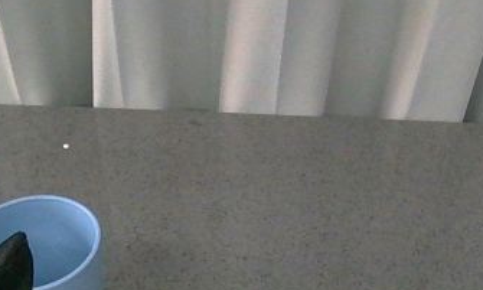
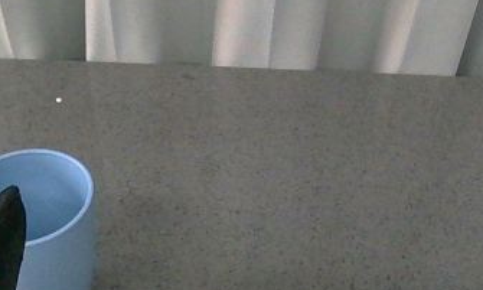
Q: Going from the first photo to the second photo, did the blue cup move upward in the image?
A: yes
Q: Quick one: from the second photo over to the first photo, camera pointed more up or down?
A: up
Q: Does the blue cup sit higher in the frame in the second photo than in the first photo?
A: yes
